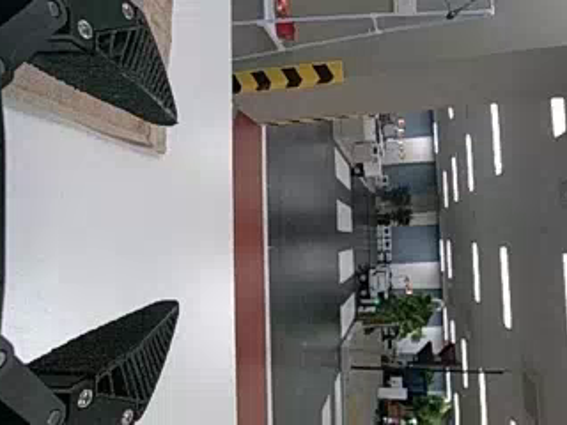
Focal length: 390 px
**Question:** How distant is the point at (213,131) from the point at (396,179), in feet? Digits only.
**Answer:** 34.2

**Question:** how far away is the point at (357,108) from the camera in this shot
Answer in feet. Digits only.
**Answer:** 9.0

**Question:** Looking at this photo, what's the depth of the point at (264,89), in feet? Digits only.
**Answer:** 7.7

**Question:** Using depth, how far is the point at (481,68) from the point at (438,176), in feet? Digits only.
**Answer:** 27.5

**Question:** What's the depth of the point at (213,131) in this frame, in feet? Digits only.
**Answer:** 2.0

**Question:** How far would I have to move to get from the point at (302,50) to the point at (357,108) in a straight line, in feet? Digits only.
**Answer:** 2.3

